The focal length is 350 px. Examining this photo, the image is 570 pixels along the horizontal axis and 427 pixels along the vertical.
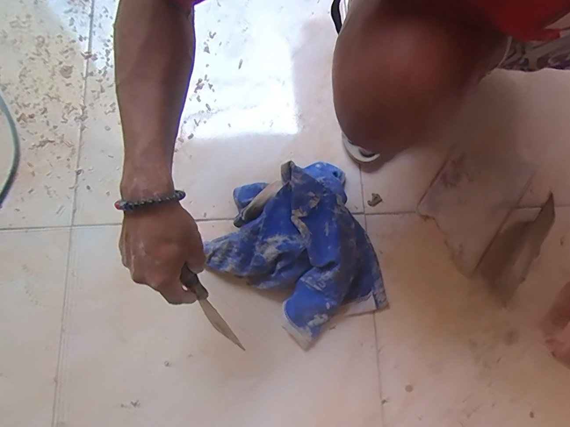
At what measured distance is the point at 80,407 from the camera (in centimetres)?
53.4

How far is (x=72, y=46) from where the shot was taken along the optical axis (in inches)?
25.98

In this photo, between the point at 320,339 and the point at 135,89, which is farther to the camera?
the point at 320,339

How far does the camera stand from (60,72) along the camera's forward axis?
25.63 inches

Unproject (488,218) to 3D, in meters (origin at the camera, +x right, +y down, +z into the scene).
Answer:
(0.329, 0.007, 0.569)

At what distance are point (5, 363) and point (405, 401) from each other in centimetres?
61.6

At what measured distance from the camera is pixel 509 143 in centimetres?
59.0

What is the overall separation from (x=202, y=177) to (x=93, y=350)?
32.3 centimetres

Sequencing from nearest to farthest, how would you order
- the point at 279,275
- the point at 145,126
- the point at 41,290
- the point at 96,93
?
the point at 145,126
the point at 279,275
the point at 41,290
the point at 96,93

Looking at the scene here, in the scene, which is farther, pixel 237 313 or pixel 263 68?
pixel 263 68

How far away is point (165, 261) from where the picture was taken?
33.9cm

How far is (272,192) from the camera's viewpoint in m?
0.546

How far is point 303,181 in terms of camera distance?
50.4cm

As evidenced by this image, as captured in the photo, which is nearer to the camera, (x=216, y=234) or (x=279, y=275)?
(x=279, y=275)

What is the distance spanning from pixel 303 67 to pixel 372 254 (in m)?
0.358

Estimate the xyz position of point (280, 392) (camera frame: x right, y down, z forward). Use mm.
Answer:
(-7, 269, 529)

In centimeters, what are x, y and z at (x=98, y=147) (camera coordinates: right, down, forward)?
(-32.6, -11.5, 61.4)

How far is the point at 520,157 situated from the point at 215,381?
612 millimetres

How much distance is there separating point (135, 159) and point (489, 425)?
59.0cm

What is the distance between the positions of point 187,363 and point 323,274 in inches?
10.06

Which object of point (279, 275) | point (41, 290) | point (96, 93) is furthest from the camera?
point (96, 93)

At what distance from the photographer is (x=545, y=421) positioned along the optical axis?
505mm

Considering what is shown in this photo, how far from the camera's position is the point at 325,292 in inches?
20.02
